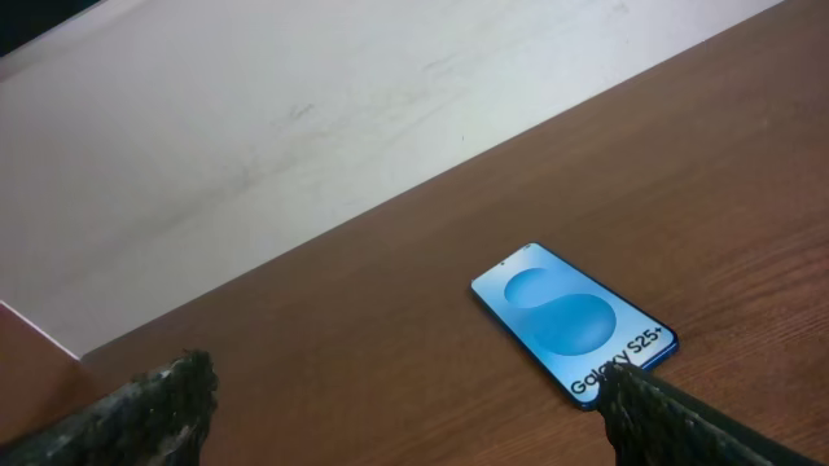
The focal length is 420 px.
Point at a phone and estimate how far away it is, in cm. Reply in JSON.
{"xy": [574, 322], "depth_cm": 29.5}
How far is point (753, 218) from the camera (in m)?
0.309
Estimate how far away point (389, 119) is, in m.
0.585
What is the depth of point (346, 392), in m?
0.349
